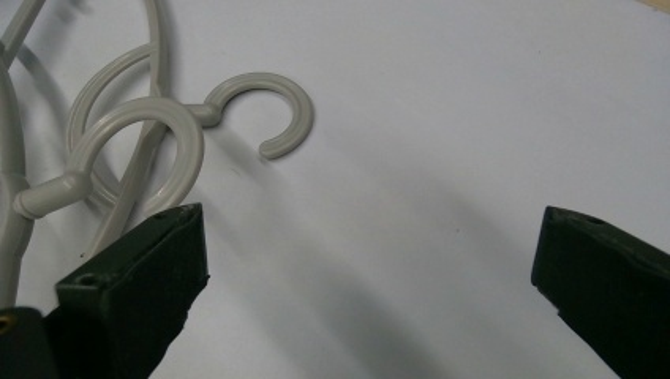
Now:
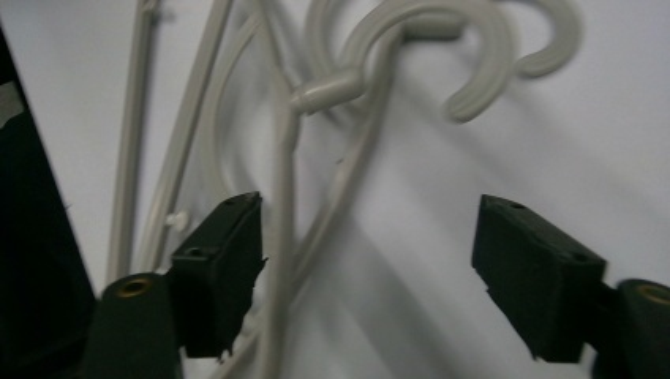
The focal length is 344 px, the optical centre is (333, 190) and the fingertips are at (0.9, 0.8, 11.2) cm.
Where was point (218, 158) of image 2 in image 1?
out of view
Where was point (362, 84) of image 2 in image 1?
[90, 184]
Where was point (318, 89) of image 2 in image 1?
[35, 196]
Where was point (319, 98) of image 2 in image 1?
[36, 205]
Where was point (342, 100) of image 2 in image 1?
[63, 204]
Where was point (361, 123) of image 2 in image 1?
[109, 212]
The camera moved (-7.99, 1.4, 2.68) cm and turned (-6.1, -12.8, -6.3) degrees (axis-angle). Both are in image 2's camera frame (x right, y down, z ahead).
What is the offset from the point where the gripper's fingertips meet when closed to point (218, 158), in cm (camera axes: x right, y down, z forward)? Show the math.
Same point in image 1: out of view, so can't triangulate
Depth by eye ~ 16.9 cm
Right of the camera = (x - centre x) * depth / focal length = (218 - 333) * 16.9 / 344 = -5.6 cm
Down from the camera = (y - centre y) * depth / focal length = (158 - 190) * 16.9 / 344 = -1.6 cm
From the fingertips = (right, down, depth) - fingertips = (-5.6, -1.6, 16.9) - (0.9, 0.8, 11.2) = (-6.5, -2.4, 5.7) cm
Between the fingers? no
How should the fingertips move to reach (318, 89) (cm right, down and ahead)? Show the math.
Same point in image 1: (35, 196)
Lens distortion: small
Corrected for the turn = (35, 196) rotated by (6.1, 12.8, 6.3) degrees = (150, 137)
Parallax in x = 150 - 318 = -168 px
Pixels from centre = 150 - 333 = -183 px
Depth = (focal length * move right - pixels from centre * move ahead) / parallax = (344 * (-7.99) - (-183) * 2.68) / (-168) = (-2748.56 - (-490.44)) / (-168) = -2258.12 / (-168) = 13.4 cm
Right of the camera = (x - centre x) * depth / focal length = (318 - 333) * 13.4 / 344 = -0.6 cm
Down from the camera = (y - centre y) * depth / focal length = (89 - 190) * 13.4 / 344 = -3.9 cm
From the fingertips = (right, down, depth) - fingertips = (-0.6, -3.9, 13.4) - (0.9, 0.8, 11.2) = (-1.5, -4.7, 2.2) cm
Between the fingers? no
